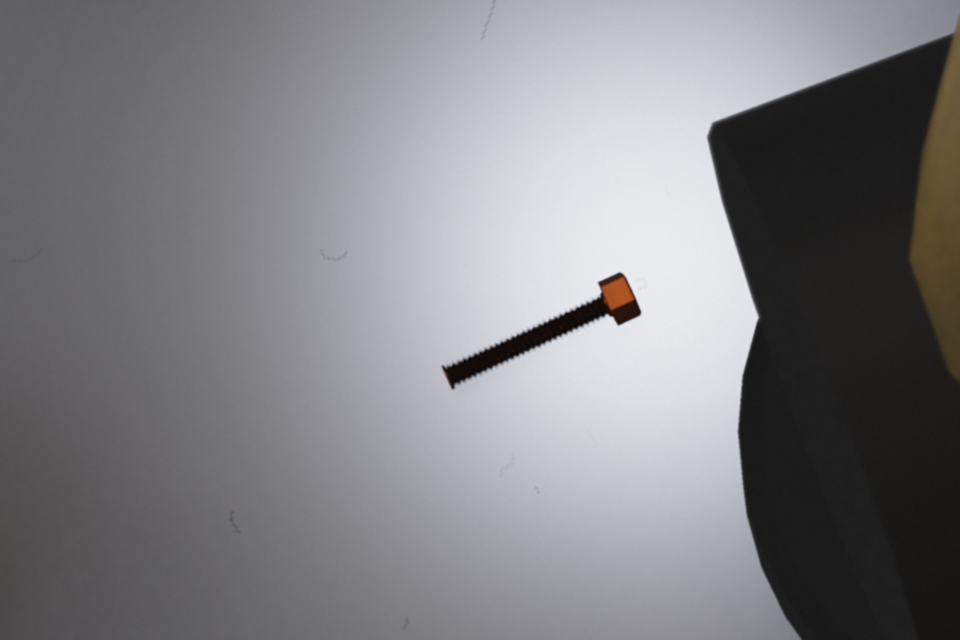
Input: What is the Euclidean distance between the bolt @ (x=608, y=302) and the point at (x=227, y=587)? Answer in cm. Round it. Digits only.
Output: 8
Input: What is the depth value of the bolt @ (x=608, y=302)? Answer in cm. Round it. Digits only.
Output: 47
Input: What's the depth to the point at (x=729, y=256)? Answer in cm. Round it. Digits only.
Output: 48
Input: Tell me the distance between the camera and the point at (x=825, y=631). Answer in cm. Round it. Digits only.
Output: 43
